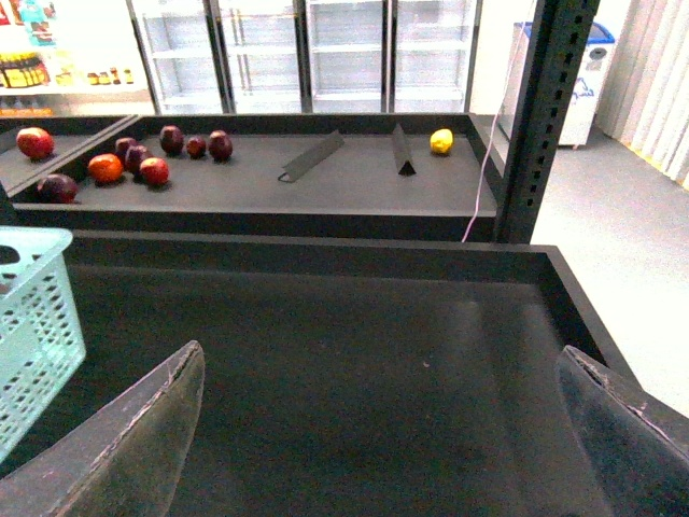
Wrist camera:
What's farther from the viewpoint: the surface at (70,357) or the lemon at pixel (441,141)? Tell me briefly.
The lemon at pixel (441,141), by depth.

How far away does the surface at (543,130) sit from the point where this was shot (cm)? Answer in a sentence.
It's 66.2 cm away.

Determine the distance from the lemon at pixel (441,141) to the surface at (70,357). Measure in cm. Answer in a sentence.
It comes to 112.7 cm.

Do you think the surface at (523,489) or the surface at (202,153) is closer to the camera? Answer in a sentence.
That's the surface at (523,489).

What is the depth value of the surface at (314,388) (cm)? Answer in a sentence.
I'd estimate 60.4 cm.

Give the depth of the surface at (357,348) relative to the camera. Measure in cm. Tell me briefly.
About 66.7 cm.

